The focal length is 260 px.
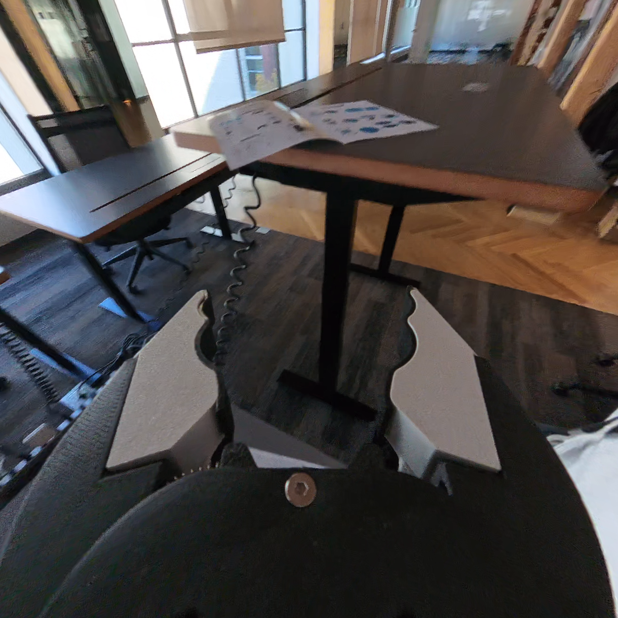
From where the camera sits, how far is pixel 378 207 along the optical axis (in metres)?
2.682

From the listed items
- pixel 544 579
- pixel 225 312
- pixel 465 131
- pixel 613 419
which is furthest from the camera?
pixel 225 312

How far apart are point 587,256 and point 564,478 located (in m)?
2.984

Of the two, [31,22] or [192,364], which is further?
[31,22]

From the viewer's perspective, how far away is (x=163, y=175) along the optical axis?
144.2cm

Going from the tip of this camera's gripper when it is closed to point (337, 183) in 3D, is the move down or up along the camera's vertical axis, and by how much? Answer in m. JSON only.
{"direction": "up", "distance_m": 0.222}

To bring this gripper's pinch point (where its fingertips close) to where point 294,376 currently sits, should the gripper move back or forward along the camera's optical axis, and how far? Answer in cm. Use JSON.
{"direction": "forward", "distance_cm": 126.5}

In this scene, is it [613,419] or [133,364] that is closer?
[133,364]

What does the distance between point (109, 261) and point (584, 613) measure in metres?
2.557

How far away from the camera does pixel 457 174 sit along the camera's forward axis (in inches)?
14.70

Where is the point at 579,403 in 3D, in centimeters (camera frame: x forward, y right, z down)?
(130.4, 136.0, 47.4)

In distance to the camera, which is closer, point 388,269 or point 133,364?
point 133,364

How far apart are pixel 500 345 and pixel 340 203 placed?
4.982 ft

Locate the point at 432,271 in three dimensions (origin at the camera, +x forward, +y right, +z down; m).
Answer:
(2.002, 0.950, -0.289)

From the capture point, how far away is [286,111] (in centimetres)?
55.7

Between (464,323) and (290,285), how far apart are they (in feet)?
3.946

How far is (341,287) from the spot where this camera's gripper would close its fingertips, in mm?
592

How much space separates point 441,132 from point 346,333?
4.089 feet

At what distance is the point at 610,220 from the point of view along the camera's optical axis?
7.244ft

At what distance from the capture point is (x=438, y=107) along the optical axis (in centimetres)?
62.3

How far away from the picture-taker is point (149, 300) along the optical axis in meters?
1.871

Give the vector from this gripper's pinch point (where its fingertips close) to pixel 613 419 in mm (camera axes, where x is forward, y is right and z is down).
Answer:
(229, 449, 177)

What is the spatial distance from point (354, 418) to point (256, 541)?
136.2cm

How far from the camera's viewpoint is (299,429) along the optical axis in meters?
1.256

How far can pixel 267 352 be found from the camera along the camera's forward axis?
5.096 feet

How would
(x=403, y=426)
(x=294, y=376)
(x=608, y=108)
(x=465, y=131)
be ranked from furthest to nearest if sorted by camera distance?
(x=608, y=108) > (x=294, y=376) > (x=465, y=131) > (x=403, y=426)

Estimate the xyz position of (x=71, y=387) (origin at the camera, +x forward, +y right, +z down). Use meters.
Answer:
(1.430, -1.307, 0.430)
